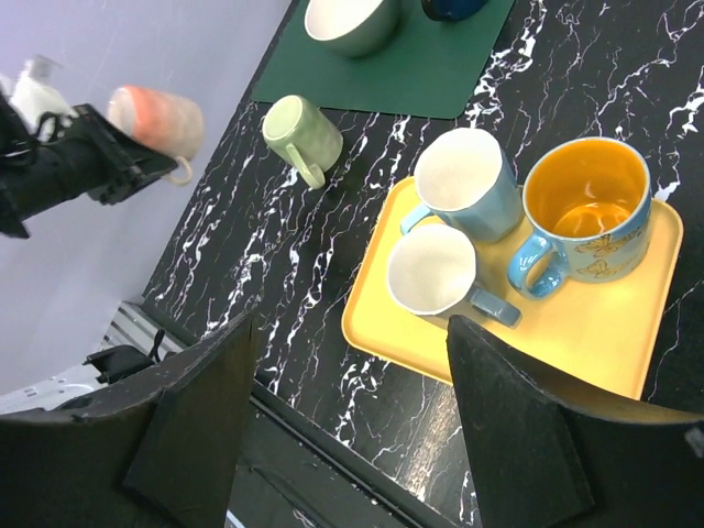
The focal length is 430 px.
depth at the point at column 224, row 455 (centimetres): 11
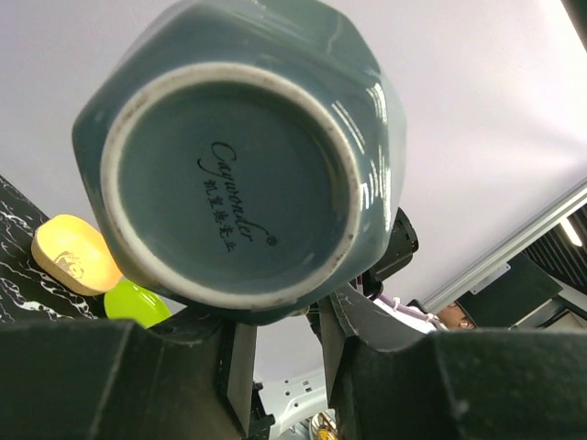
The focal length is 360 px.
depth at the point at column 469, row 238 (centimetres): 79
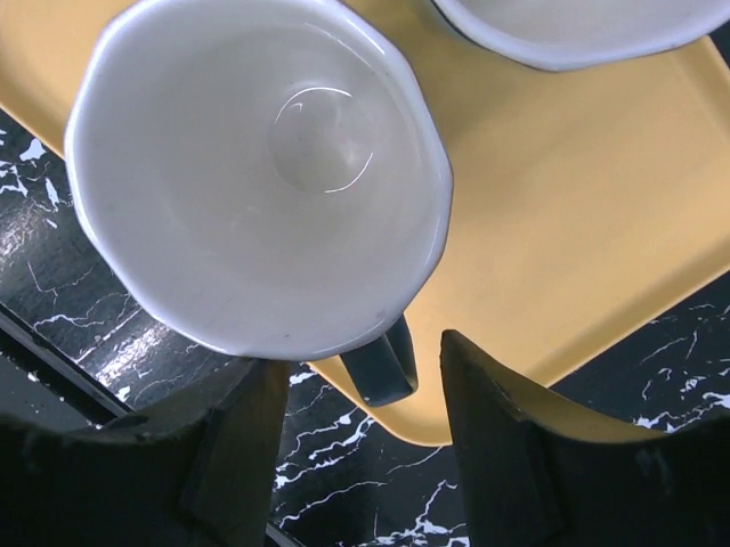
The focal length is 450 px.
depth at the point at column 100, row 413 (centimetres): 28
